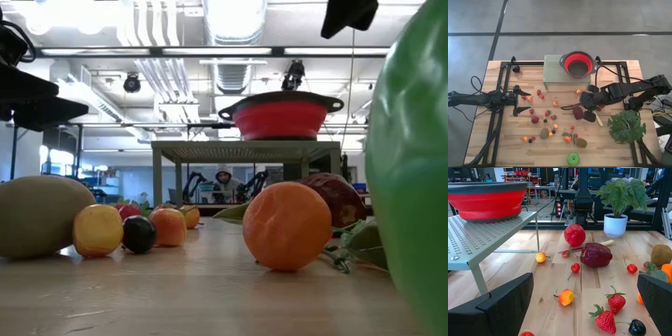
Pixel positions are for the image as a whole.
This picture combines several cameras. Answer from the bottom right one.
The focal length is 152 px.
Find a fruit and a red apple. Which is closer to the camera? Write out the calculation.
Fruit: pixel (566, 297), depth: about 29.3 cm
Red apple: pixel (574, 234), depth: about 53.2 cm
Depths: 29.3 < 53.2
Closer to the camera: fruit
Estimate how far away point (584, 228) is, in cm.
74.8
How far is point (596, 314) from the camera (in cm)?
27.8
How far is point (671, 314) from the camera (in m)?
0.076
